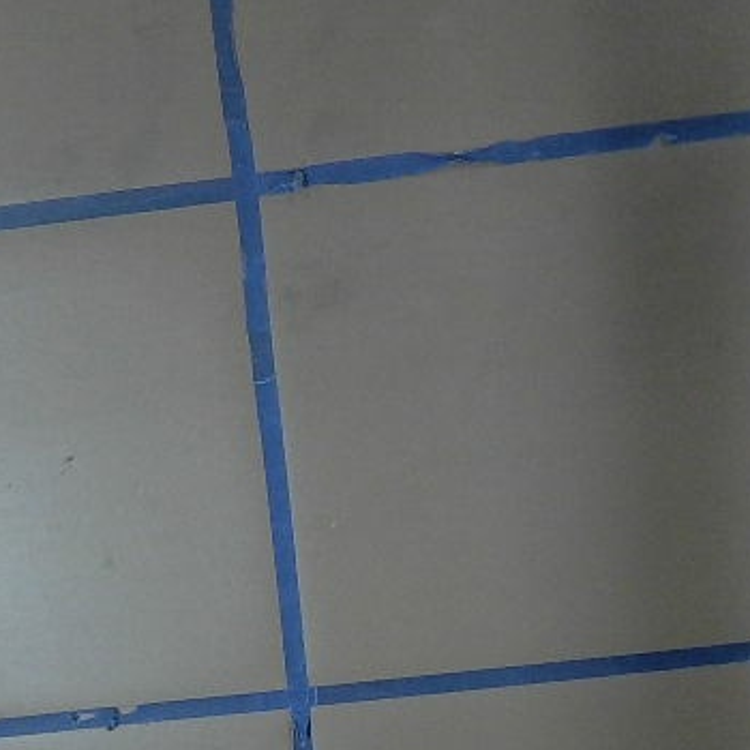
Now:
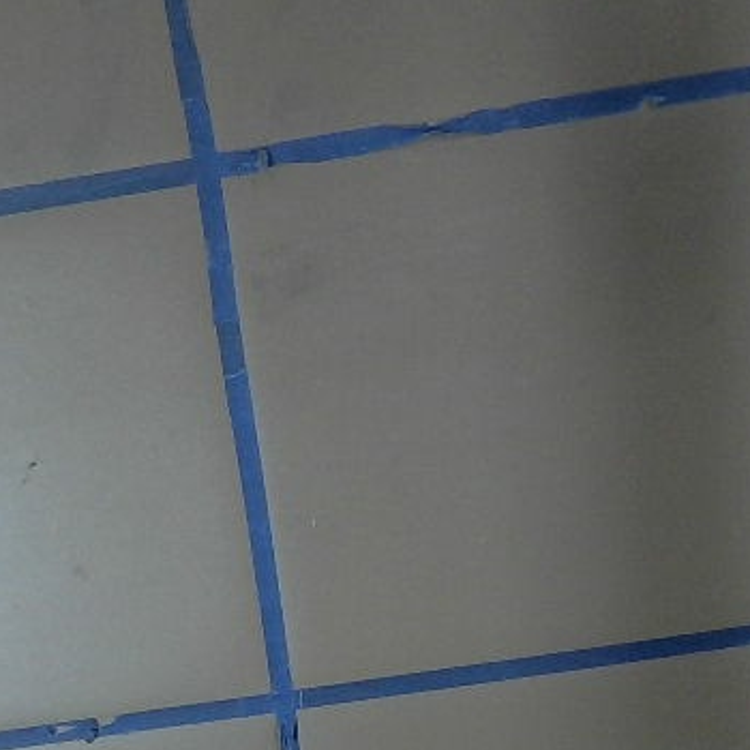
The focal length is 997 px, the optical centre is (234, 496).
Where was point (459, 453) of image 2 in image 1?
[474, 463]
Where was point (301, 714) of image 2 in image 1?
[314, 711]
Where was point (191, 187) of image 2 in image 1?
[231, 203]
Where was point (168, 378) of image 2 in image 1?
[201, 381]
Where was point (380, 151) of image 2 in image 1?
[409, 176]
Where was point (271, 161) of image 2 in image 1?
[306, 182]
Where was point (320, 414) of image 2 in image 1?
[343, 421]
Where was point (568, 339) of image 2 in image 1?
[581, 359]
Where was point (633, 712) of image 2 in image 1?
[634, 722]
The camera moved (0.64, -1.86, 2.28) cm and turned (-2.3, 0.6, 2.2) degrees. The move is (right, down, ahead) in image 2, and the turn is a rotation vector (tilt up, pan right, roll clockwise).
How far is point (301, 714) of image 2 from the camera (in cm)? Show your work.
In image 1: (314, 711)
Lens distortion: small
Corrected for the turn = (314, 711) rotated by (2.3, -0.6, -2.2) degrees = (310, 666)
Parallax in y = 666 − 714 = -48 px
Pixels from centre = 666 − 496 = 170 px
Depth = (focal length × move down − pixels from centre × move ahead) / parallax = (997 × (-1.86) − 170 × 2.28) / (-48) = (-1854.42 − 387.6) / (-48) = -2242.02 / (-48) = 46.7 cm
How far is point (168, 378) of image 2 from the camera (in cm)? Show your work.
In image 1: (201, 381)
Lens distortion: small
Corrected for the turn = (201, 381) rotated by (2.3, -0.6, -2.2) degrees = (185, 342)
Parallax in y = 342 − 378 = -36 px
Pixels from centre = 342 − 496 = -154 px
Depth = (focal length × move down − pixels from centre × move ahead) / parallax = (997 × (-1.86) − (-154) × 2.28) / (-36) = (-1854.42 − (-351.12)) / (-36) = -1503.3 / (-36) = 41.8 cm
